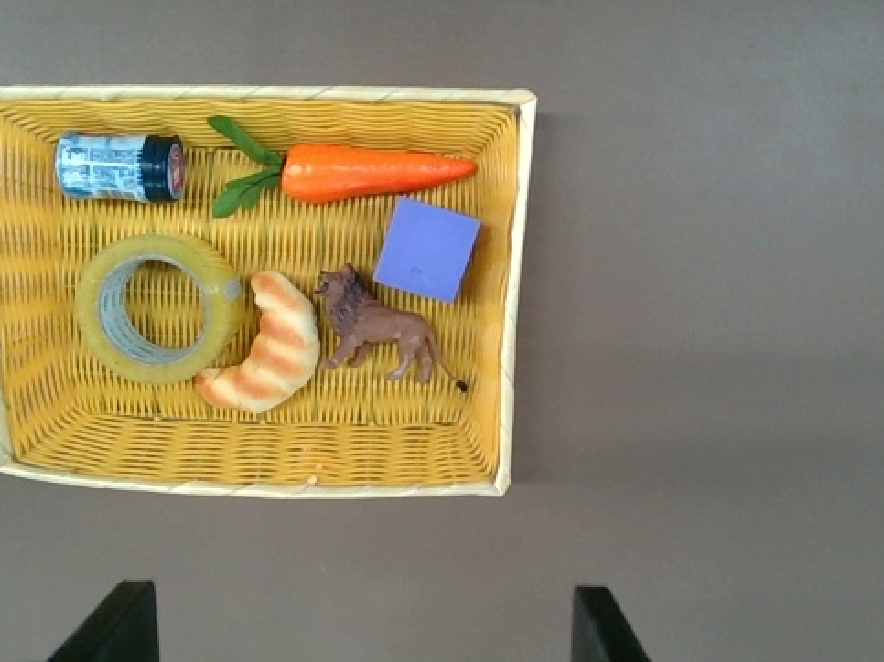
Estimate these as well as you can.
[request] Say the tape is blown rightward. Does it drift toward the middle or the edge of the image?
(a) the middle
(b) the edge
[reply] (a)
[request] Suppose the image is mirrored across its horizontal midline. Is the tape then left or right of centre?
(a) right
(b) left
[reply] (b)
